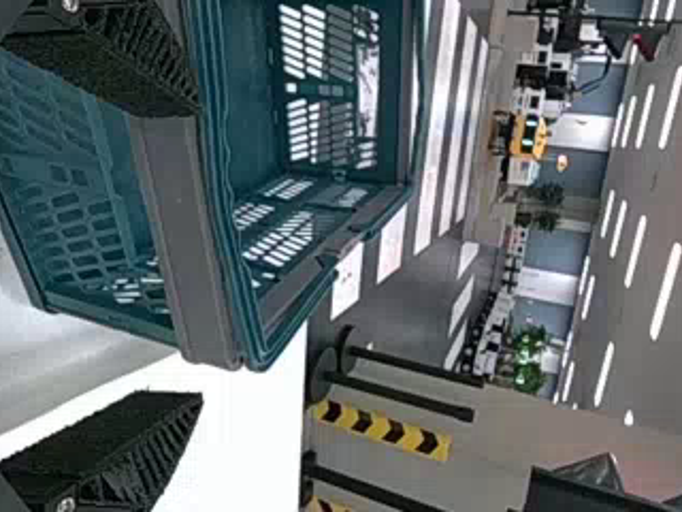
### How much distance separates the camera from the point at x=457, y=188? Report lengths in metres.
5.4

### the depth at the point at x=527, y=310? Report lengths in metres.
13.5

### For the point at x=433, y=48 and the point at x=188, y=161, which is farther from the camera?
point at x=433, y=48

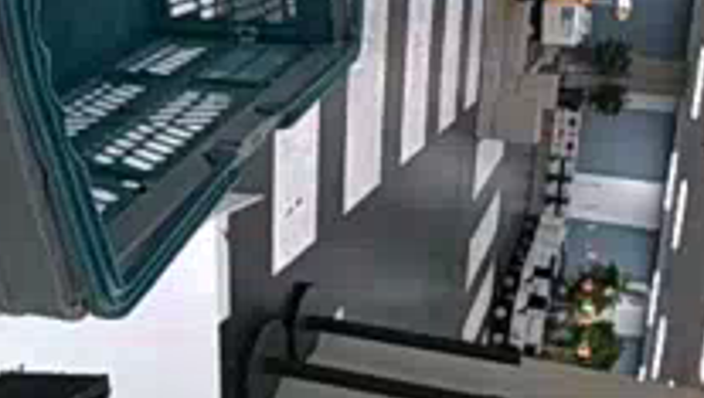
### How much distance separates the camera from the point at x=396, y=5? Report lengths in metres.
3.7

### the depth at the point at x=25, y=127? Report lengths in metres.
0.2

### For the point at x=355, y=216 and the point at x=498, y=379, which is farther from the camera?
point at x=355, y=216

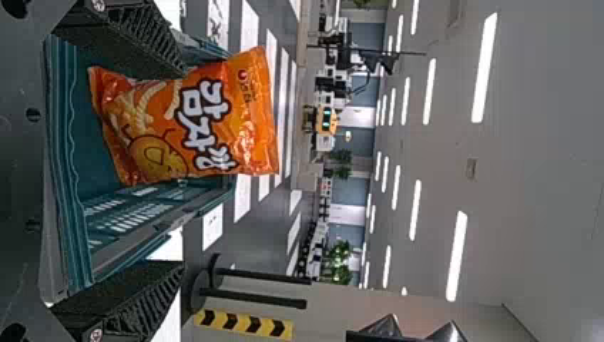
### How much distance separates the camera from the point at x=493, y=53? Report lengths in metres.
3.5

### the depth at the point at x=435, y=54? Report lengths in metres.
5.8

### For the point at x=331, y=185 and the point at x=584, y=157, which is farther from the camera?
point at x=331, y=185

